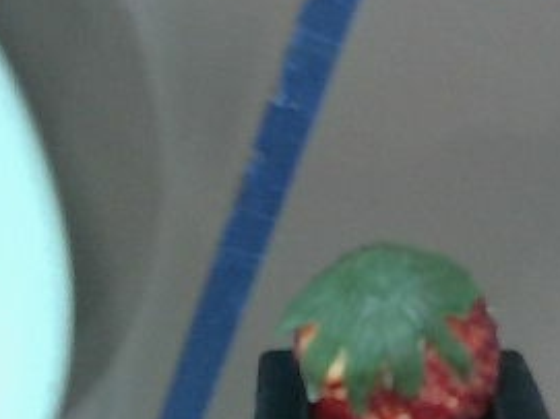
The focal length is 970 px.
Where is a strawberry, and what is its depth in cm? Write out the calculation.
Pixel: (397, 347)
Edges: (306, 387), (494, 325)
Span in the image = √((494 − 306)² + (387 − 325)²) = 198 px
Actual span ≈ 2.8 cm
Depth = focal length × actual span ÷ span in the image = 970 × 2.8 ÷ 198 = 13.7 cm
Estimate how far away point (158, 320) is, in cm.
21.0
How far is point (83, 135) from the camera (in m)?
0.194
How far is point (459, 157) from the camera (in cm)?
19.0
